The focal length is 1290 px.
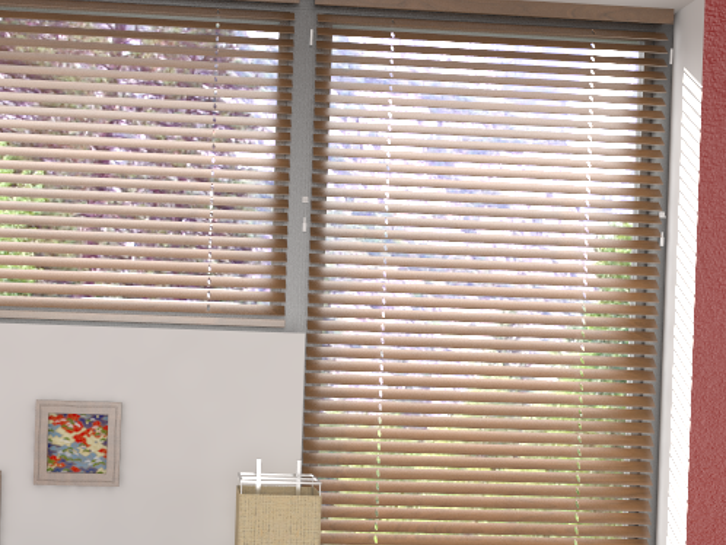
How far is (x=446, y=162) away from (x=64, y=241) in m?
1.04

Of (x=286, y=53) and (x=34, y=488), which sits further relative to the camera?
(x=286, y=53)

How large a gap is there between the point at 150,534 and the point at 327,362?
67 cm

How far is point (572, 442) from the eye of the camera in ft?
11.3

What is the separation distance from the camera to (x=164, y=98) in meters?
3.43

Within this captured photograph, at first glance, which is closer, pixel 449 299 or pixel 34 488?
pixel 34 488

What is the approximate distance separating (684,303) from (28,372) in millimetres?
1677

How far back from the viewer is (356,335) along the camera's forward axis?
3414 millimetres

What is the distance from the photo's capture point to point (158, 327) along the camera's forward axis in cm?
336

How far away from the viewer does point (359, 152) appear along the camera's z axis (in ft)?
11.3

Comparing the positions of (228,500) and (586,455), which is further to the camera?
(586,455)

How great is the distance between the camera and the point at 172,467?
3041 mm

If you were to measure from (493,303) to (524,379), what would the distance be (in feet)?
0.76

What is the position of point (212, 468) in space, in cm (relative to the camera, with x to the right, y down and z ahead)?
(-36, 47, 305)

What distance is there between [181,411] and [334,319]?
0.58 m

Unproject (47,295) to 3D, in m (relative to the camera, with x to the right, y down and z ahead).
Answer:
(-0.83, 0.06, 3.36)

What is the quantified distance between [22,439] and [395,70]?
139 cm

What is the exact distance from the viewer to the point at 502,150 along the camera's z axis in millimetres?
3466

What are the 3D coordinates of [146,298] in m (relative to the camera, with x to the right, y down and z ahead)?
(-0.57, 0.07, 3.39)

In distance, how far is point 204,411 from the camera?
306 cm

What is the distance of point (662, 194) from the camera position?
3564 mm
